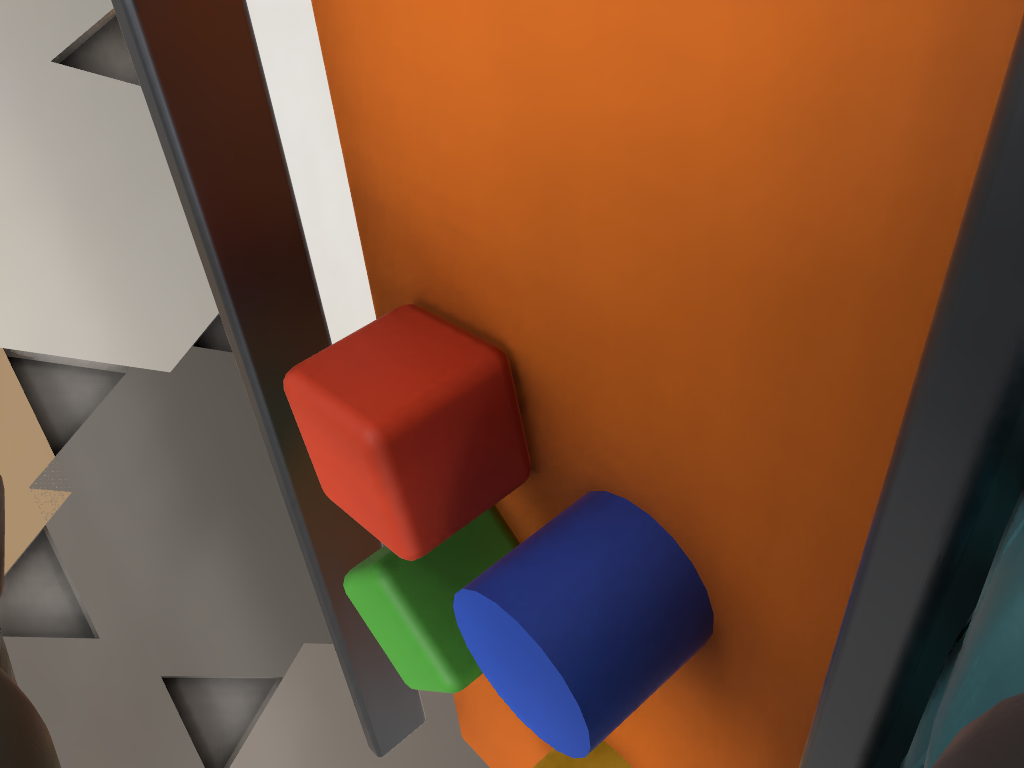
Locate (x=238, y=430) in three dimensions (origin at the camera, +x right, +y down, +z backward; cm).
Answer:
(-24.3, 4.1, -86.4)

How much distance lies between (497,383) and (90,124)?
2.745 ft

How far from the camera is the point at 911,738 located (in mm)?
116

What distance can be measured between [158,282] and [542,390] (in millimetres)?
768

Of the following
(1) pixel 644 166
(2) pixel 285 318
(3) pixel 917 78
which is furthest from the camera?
(2) pixel 285 318

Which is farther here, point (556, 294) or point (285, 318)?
point (285, 318)

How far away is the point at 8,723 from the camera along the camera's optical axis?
0.096m

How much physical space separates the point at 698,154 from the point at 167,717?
0.764m

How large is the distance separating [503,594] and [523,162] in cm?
7.1

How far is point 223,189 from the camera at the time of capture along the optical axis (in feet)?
0.623

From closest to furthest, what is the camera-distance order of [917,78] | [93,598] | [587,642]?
[917,78]
[587,642]
[93,598]

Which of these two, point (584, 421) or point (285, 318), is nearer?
point (584, 421)

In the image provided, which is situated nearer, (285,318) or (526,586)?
(526,586)

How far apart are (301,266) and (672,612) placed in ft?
0.354

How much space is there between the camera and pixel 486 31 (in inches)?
5.51

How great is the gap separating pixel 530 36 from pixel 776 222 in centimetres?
4.4

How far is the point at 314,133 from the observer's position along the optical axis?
537mm

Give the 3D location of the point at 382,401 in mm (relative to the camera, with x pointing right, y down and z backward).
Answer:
(-23, 3, -173)

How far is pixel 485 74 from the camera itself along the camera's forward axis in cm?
14.5

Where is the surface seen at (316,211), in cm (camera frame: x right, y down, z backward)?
(-11.4, -10.0, -56.6)

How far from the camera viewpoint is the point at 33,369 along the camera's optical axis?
81.8cm

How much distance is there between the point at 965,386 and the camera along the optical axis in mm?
70

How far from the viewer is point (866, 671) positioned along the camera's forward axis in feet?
0.316
